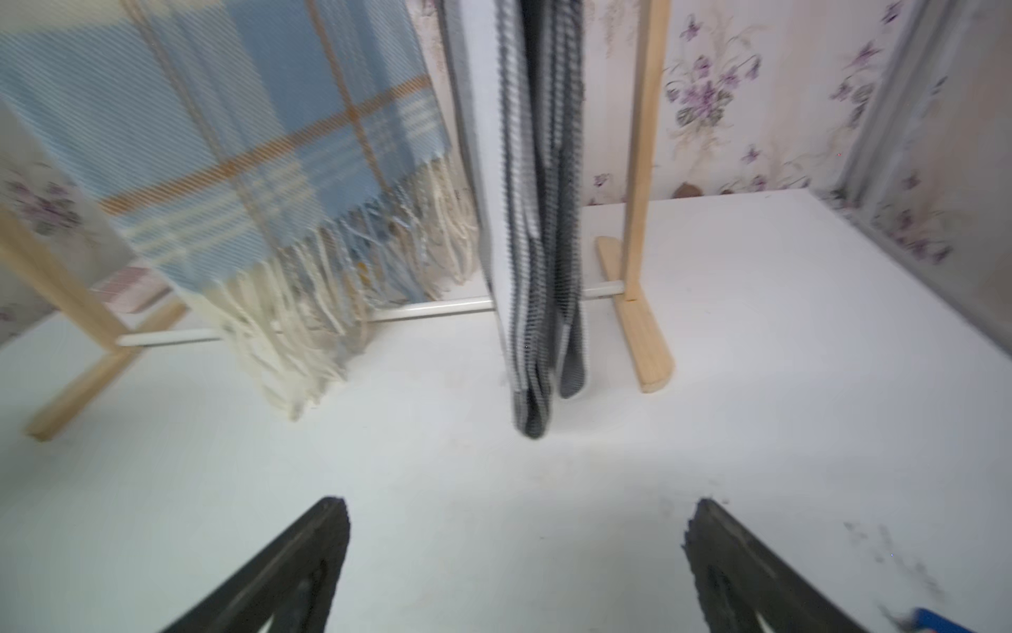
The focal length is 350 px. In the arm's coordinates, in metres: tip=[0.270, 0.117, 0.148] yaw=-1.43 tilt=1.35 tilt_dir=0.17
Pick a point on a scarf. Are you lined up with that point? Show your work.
Scarf: at (244, 124)
Going straight down, the gripper lands: below the picture
Gap right in the picture ≈ -0.179 m
Gap up in the picture ≈ 0.225 m
Picture right, in the arm's axes = (cos(yaw), sin(yaw)) = (cos(-1.43), sin(-1.43)) = (0.140, -0.990)
Picture up, in the arm's axes = (-sin(yaw), cos(yaw)) = (0.990, 0.140)
Move = gap right × picture right + gap up × picture up = -0.179 × (0.140, -0.990) + 0.225 × (0.990, 0.140) = (0.198, 0.209) m
New position = tip + move = (0.270, 0.117) + (0.198, 0.209) = (0.468, 0.326) m
Distance to move = √(0.198² + 0.209²) = 0.288 m
Lined up (within 0.02 m)? 0.288 ≥ 0.02, so no
